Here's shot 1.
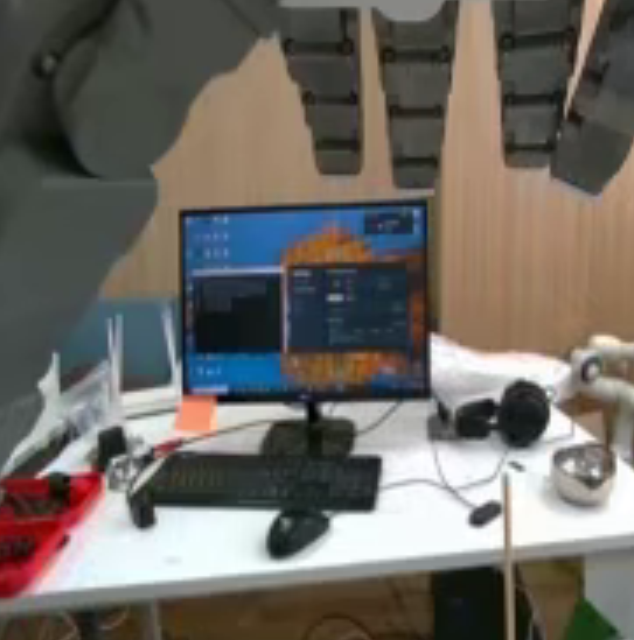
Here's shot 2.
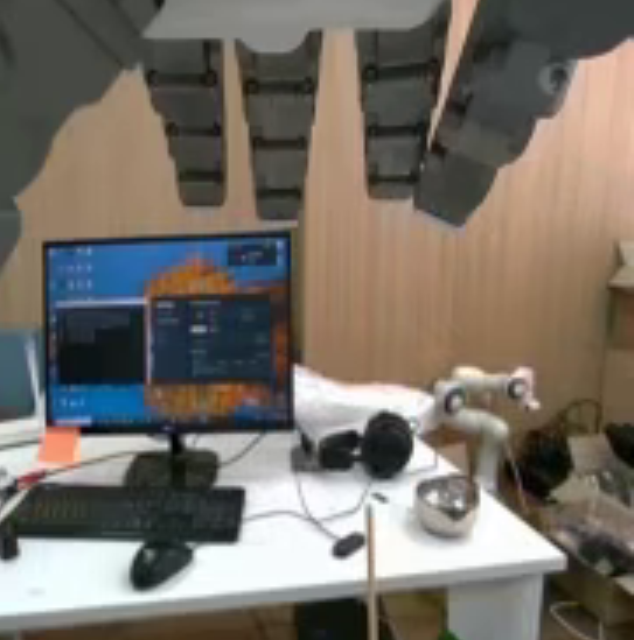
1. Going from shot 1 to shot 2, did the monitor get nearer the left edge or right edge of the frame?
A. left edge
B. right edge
A.
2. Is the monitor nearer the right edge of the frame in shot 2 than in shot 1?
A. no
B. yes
A.
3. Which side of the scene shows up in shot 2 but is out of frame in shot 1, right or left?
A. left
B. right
B.
